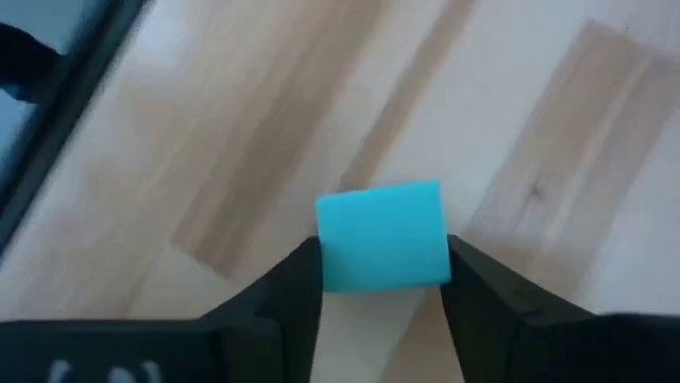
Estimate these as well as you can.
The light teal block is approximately 34 millimeters in width.
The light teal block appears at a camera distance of 95 millimeters.
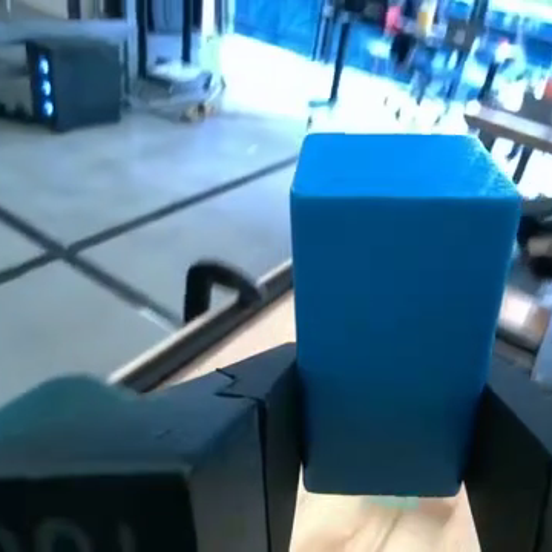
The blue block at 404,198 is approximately 31 millimeters in width.
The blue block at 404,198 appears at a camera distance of 67 millimeters.
